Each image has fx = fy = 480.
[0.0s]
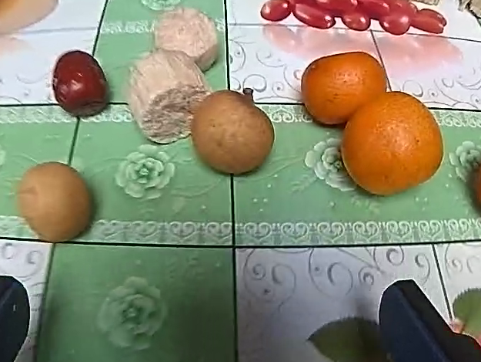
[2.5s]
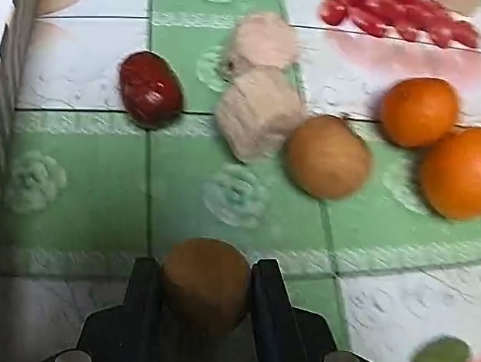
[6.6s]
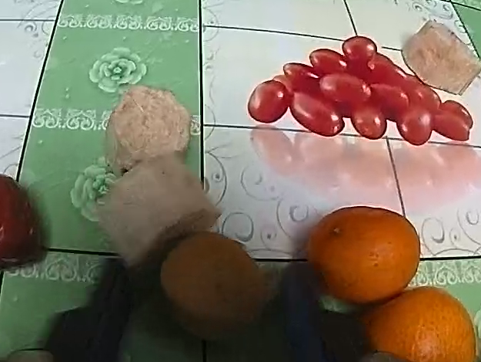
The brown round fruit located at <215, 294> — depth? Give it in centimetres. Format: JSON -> {"estimate_cm": 10.8}
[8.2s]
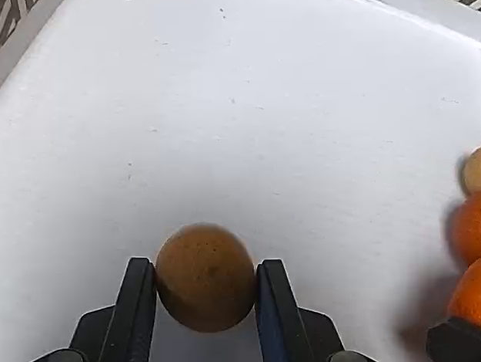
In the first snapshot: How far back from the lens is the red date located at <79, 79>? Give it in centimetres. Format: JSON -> {"estimate_cm": 17.0}
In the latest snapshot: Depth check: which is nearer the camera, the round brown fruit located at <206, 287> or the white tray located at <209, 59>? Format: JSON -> {"estimate": "round brown fruit"}
